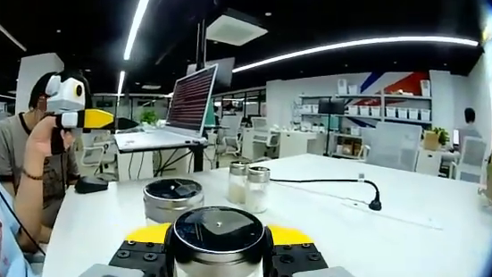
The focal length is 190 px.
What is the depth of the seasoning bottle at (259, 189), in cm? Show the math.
True span ~ 4.2 cm
Endpoints: (245, 189), (267, 190)
Span in the image = sqrt((267 - 245)**2 + (190 - 189)**2) = 22 px
Depth = focal length * true span / span in the image = 190 * 4.2 / 22 = 36.3 cm
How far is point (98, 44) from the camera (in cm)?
299.8
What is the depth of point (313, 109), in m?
4.778
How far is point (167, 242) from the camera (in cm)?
8.1
